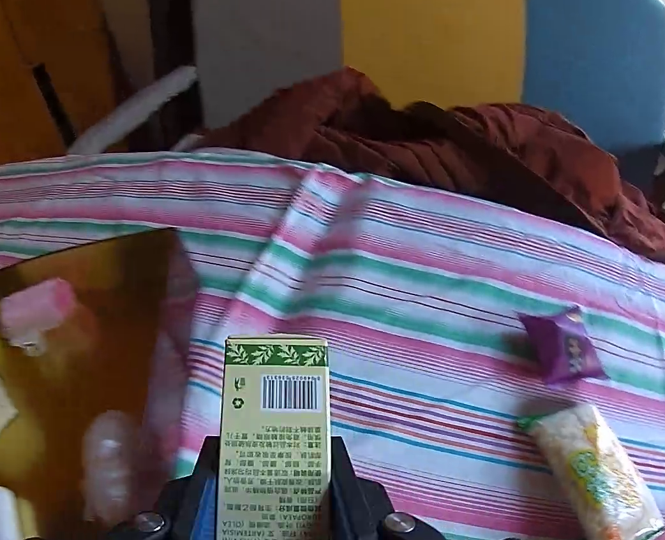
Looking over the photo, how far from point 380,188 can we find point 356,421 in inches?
9.31

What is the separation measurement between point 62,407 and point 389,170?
15.69 inches

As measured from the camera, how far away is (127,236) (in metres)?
0.26

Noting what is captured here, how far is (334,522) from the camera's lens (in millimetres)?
78

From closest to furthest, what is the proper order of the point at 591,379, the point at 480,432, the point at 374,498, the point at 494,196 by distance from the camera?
the point at 374,498 < the point at 480,432 < the point at 591,379 < the point at 494,196

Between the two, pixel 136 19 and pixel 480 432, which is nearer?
pixel 480 432

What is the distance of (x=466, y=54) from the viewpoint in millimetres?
698

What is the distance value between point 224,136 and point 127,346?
14.89 inches

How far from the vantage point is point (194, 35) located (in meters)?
0.82

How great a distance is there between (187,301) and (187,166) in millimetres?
244

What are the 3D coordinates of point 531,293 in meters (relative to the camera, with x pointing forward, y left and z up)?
(0.284, -0.159, -0.012)

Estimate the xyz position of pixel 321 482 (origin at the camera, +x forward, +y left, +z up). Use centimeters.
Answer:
(8.7, 0.1, -5.2)

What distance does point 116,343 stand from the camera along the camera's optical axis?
0.26 meters

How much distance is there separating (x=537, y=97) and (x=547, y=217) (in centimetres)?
48.3

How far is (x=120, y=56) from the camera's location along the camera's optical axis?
1.15 m

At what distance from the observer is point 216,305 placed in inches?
10.88

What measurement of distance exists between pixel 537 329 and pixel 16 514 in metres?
0.36

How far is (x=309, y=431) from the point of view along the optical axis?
0.09 metres

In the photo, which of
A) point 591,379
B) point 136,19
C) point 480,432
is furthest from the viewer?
point 136,19

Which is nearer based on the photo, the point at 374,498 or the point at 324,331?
the point at 374,498

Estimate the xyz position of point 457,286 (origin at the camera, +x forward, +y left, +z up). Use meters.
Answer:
(0.287, -0.095, -0.010)

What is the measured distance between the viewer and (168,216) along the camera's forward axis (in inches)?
14.29

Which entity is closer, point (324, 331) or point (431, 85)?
point (324, 331)
